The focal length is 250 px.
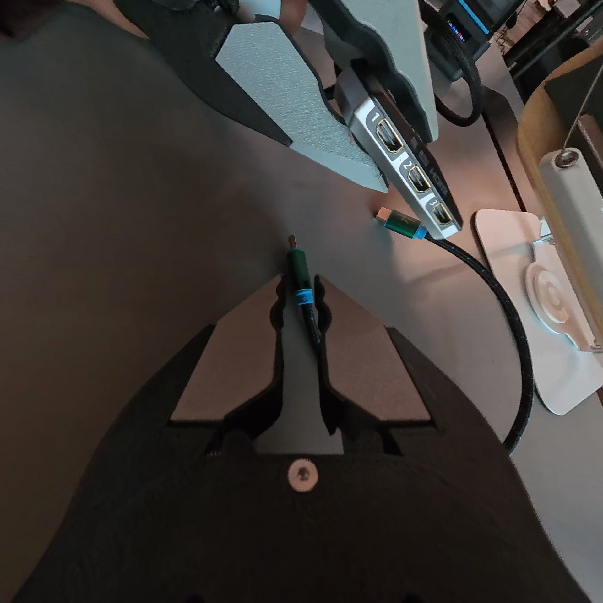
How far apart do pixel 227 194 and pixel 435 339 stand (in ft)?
0.630

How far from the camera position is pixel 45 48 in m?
0.139

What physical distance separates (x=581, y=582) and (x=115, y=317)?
1.282ft

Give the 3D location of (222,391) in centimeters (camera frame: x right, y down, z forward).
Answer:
(-2.2, 2.5, 7.1)

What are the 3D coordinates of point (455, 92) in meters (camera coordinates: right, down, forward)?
(0.214, -0.291, 0.352)

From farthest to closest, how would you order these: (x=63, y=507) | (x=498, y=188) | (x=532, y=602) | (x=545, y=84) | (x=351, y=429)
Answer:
(x=498, y=188)
(x=545, y=84)
(x=63, y=507)
(x=351, y=429)
(x=532, y=602)

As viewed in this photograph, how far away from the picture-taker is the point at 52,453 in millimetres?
100

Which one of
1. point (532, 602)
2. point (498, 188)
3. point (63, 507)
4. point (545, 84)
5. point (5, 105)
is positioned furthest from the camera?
point (498, 188)

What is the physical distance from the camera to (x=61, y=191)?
0.410ft

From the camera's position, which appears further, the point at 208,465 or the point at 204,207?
the point at 204,207

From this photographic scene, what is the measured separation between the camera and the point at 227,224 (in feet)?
0.517

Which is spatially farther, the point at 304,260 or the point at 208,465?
the point at 304,260

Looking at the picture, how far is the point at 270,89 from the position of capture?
0.105 metres

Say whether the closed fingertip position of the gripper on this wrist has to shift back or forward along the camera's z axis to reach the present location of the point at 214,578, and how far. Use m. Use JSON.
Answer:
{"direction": "back", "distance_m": 0.115}

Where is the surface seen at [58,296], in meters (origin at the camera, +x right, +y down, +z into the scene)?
(-0.109, -0.002, 0.114)

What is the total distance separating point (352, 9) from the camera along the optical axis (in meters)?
0.097

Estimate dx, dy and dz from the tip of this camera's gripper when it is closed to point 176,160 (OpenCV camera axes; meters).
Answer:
(-0.076, -0.072, 0.001)

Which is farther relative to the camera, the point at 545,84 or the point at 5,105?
the point at 545,84

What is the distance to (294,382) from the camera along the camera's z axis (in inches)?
5.87

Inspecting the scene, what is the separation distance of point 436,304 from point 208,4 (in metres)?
0.227

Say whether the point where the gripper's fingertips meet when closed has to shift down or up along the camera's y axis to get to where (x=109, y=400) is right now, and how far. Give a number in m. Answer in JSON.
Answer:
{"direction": "down", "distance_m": 0.058}

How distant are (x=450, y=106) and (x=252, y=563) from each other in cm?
46.4

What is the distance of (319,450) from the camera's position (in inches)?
5.68

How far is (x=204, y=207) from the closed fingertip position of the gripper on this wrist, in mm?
73

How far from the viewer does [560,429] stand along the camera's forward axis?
0.808 feet

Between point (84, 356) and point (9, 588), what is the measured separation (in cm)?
7.9

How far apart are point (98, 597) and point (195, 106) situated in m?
0.223
